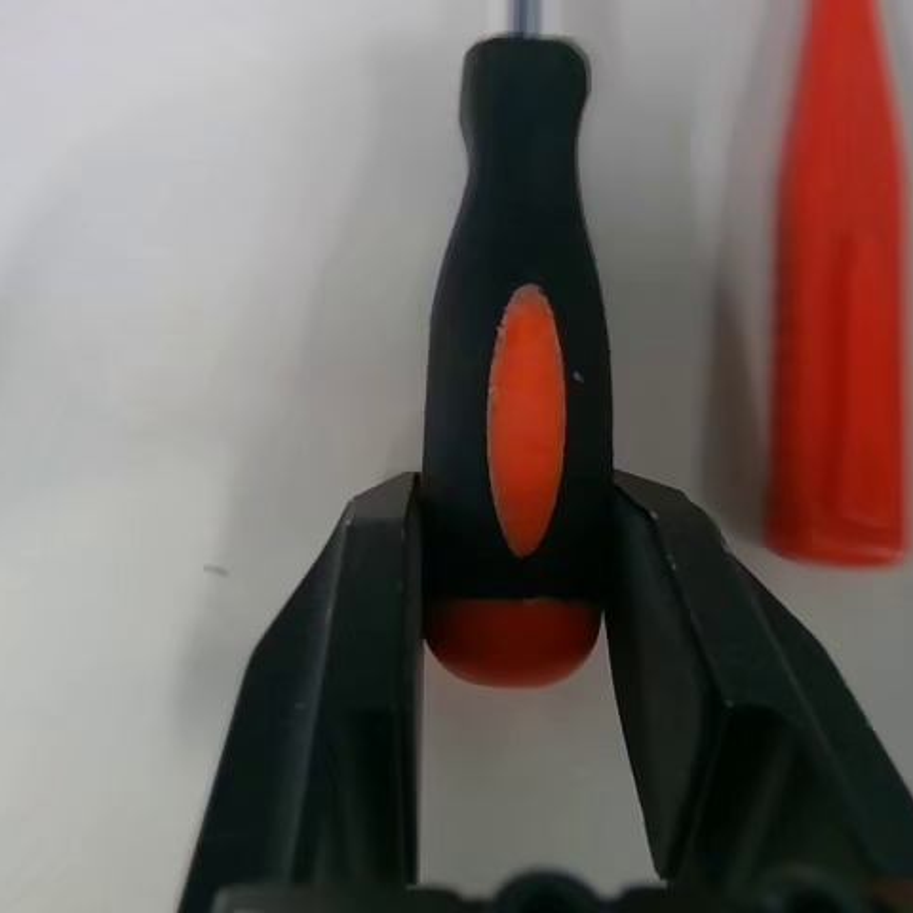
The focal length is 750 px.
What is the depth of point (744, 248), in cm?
11.6
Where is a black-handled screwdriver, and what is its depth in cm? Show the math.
Position in the image: (520, 381)
Edge pixels: (430, 342), (607, 342)
Size in the image = 607 - 430 = 177 px
Real size ≈ 2.1 cm
Depth = focal length * real size / size in the image = 750 * 2.1 / 177 = 8.9 cm
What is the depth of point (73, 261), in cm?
11.5
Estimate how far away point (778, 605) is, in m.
0.067
